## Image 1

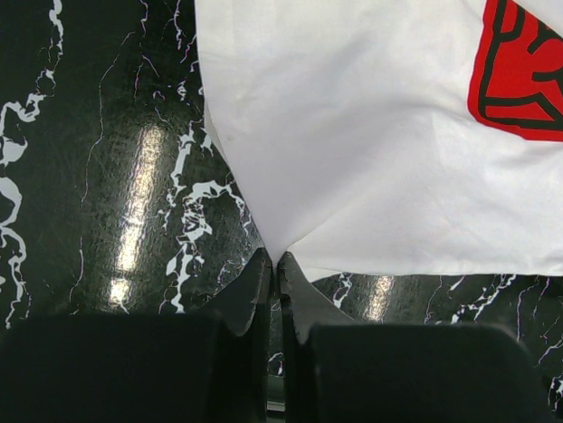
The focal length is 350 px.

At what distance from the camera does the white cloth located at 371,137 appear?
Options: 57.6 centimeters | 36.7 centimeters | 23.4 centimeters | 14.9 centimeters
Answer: 23.4 centimeters
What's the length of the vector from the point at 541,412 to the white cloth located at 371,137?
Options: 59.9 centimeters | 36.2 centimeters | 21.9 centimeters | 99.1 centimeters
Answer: 21.9 centimeters
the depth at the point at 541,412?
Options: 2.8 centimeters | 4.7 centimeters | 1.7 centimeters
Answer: 2.8 centimeters
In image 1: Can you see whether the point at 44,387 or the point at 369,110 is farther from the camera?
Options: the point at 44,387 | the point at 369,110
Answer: the point at 369,110
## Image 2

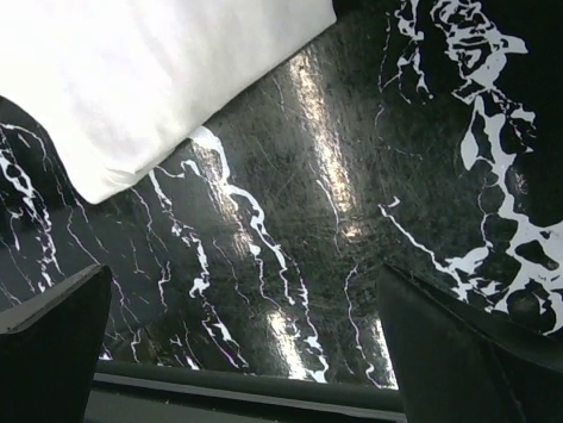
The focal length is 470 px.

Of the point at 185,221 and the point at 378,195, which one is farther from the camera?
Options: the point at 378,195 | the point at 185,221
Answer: the point at 185,221
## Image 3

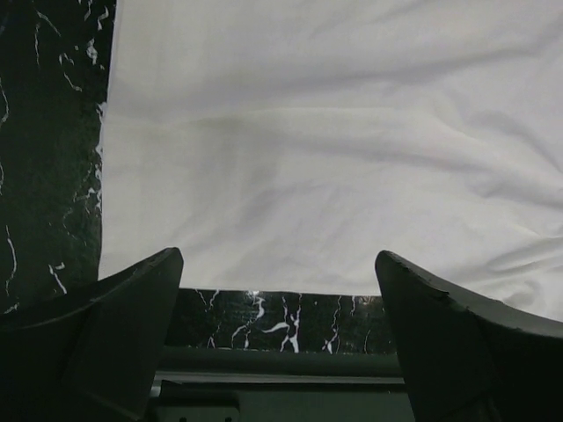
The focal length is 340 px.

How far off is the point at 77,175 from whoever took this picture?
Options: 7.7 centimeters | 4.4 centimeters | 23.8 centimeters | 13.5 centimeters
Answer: 23.8 centimeters
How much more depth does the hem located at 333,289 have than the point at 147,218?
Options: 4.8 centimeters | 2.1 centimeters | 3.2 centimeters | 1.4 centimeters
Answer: 4.8 centimeters
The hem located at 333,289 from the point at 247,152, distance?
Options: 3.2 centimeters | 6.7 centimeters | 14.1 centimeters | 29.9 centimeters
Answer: 14.1 centimeters
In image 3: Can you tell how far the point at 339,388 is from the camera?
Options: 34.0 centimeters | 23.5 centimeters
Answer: 34.0 centimeters
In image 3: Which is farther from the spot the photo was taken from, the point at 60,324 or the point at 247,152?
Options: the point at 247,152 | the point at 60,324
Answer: the point at 247,152
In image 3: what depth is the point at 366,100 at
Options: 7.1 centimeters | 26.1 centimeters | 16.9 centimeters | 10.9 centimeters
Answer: 26.1 centimeters
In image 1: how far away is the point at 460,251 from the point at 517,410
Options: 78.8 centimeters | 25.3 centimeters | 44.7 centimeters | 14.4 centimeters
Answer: 25.3 centimeters
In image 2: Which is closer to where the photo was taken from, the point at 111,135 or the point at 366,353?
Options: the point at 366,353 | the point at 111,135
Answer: the point at 111,135
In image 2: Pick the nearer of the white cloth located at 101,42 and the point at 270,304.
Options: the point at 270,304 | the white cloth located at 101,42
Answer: the white cloth located at 101,42
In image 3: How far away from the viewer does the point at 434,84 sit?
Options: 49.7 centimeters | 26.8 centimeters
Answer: 26.8 centimeters
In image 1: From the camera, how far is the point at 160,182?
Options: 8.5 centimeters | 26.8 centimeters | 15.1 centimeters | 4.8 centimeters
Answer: 26.8 centimeters
